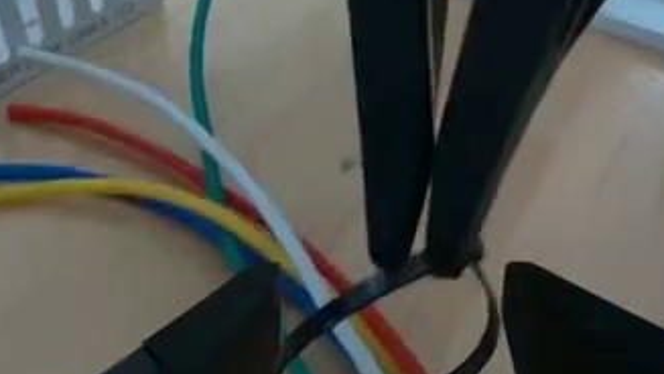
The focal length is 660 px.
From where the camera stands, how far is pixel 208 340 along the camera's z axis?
0.253 feet

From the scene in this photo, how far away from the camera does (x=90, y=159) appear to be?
216mm

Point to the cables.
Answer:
(301, 265)

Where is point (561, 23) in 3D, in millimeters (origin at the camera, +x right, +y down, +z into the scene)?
(28, -20, 78)

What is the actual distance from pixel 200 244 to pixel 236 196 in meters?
0.020

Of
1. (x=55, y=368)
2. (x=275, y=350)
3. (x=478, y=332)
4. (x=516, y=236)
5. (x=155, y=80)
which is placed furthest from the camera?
(x=155, y=80)

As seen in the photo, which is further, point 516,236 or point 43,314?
point 516,236

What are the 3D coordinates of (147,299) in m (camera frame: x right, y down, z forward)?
(-0.051, 0.031, 0.184)

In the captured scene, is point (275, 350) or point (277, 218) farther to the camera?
point (277, 218)

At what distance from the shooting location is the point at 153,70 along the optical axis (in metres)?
0.250

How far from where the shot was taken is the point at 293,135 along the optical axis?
0.235 metres

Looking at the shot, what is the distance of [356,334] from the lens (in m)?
0.176

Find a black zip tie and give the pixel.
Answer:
(384, 340)

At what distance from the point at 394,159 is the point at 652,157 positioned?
7.66 inches

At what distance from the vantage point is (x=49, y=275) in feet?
0.608

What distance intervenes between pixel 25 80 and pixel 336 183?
120mm

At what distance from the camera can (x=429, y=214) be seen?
0.090m

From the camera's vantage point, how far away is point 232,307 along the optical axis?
0.088m

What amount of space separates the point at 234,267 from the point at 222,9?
137mm
